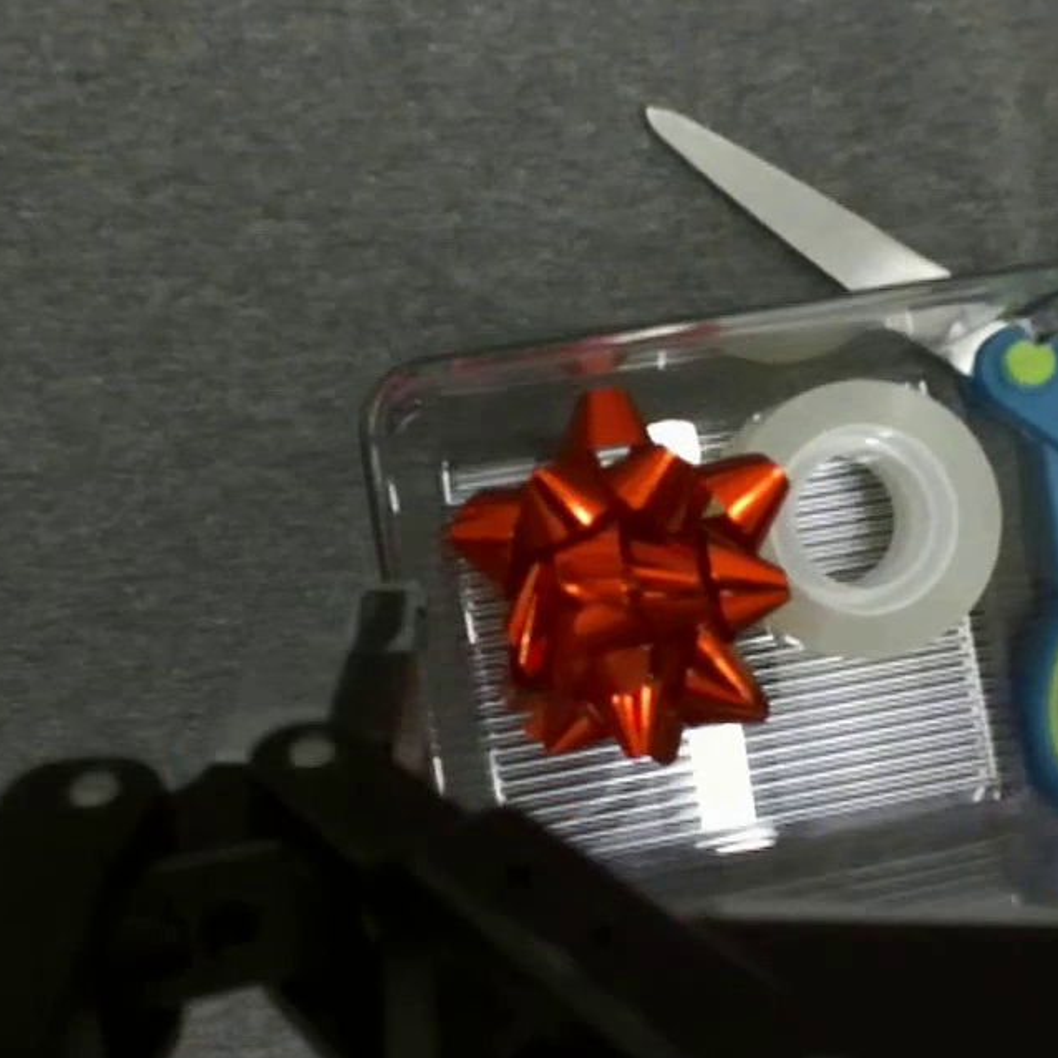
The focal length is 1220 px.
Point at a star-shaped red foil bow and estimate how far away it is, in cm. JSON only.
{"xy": [611, 548], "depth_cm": 21.0}
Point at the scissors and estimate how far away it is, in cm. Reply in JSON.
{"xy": [1038, 377], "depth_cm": 24.4}
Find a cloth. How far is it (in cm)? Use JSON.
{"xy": [116, 169], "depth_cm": 23.9}
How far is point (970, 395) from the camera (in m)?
0.25
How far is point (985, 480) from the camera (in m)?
0.23
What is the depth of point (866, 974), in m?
0.09
